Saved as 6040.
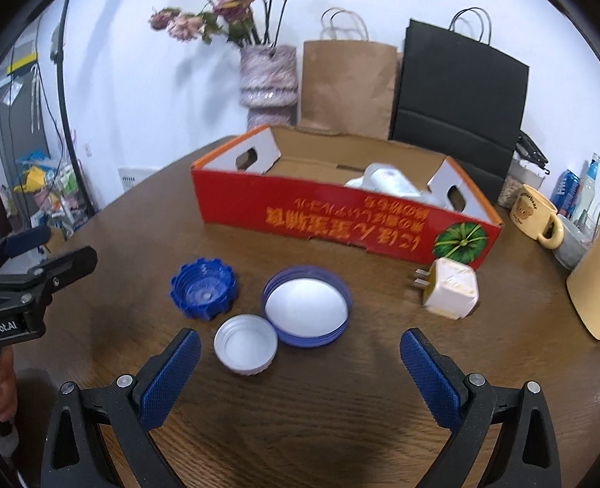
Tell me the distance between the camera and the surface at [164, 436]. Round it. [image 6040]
10 centimeters
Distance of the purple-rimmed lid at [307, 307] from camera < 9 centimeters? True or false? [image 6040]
false
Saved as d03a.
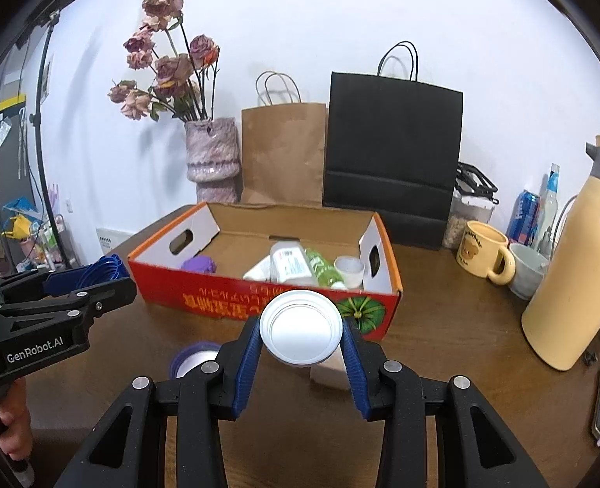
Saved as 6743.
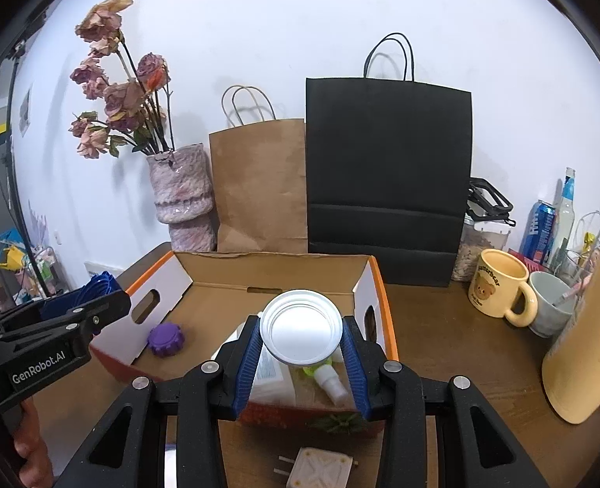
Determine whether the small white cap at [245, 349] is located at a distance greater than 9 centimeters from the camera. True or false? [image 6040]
true
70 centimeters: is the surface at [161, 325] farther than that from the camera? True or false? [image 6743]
false
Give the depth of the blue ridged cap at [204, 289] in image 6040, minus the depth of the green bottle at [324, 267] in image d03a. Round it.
-13 centimeters
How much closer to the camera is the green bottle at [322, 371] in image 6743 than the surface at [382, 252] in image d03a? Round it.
9 centimeters
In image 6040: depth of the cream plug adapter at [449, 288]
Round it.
16 centimeters
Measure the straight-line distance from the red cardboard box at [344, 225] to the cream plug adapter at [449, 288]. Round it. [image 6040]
11 centimeters
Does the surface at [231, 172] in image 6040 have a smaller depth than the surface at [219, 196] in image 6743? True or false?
true
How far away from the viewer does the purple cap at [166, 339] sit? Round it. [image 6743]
25 centimeters
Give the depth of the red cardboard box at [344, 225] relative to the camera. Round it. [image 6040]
22 centimeters
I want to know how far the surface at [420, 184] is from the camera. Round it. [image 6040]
38 centimeters
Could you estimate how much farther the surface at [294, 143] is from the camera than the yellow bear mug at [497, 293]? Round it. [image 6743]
13 centimeters
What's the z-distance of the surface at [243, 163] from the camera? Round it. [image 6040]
32 centimeters
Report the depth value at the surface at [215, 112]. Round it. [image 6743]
44 centimeters
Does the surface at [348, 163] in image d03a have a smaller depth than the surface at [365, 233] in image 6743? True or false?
false
